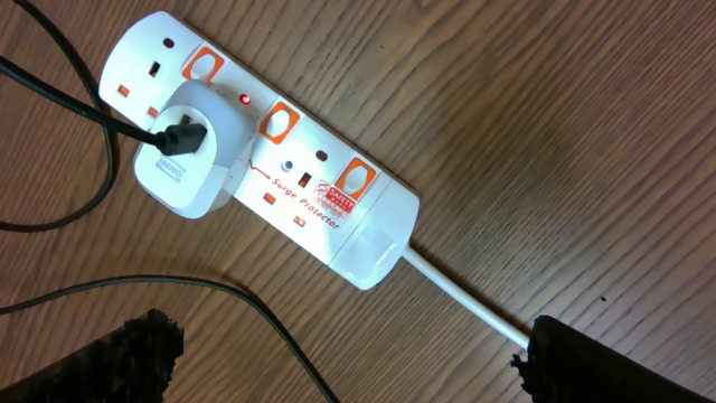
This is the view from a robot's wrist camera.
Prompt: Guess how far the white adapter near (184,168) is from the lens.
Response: roughly 18.1 centimetres

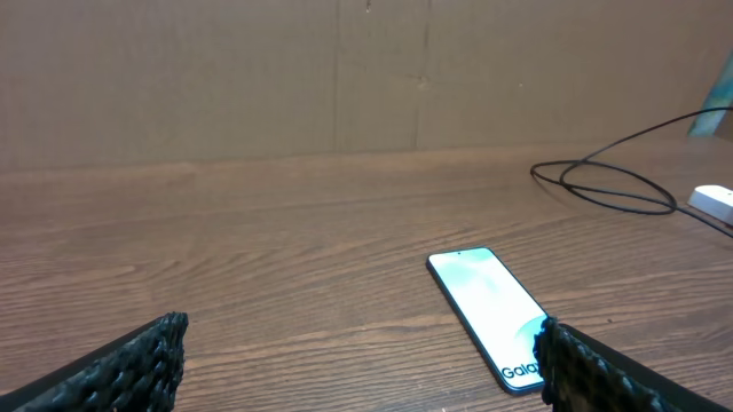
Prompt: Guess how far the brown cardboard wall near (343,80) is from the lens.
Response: roughly 58.4 centimetres

